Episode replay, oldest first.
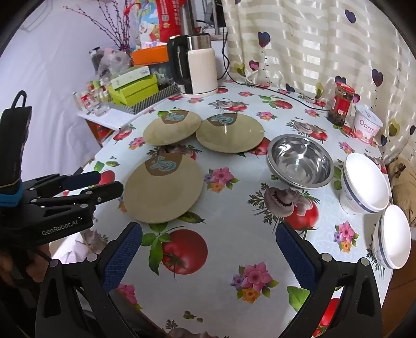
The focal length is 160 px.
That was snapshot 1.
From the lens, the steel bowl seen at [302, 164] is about 10.6 inches away.
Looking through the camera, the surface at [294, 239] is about 3.1 inches away.
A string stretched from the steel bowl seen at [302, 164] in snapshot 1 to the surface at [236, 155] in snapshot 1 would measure 5.2 inches.
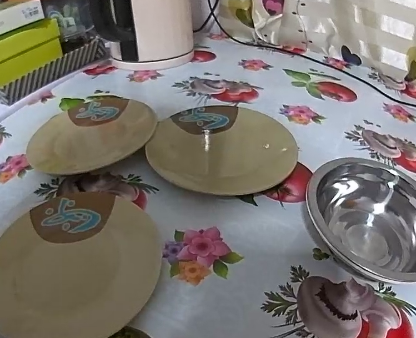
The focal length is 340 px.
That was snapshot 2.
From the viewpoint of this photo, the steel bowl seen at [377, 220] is 10.9 inches away.
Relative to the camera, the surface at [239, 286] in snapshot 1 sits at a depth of 6.5 inches.
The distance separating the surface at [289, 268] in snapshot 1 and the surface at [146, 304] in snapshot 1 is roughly 7.9 inches.
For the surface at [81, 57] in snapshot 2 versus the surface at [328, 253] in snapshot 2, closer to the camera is the surface at [328, 253] in snapshot 2.
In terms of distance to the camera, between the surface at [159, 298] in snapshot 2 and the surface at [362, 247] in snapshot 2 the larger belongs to the surface at [362, 247] in snapshot 2.
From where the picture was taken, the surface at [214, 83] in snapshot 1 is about 19.9 inches away.
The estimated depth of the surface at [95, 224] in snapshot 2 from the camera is 10.7 inches.
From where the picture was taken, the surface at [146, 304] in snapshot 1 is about 6.0 inches away.
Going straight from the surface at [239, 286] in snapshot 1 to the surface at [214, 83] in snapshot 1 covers 23.1 inches.
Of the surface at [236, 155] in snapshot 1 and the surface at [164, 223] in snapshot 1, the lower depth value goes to the surface at [164, 223] in snapshot 1.
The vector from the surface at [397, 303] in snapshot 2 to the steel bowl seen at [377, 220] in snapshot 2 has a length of 3.1 inches.
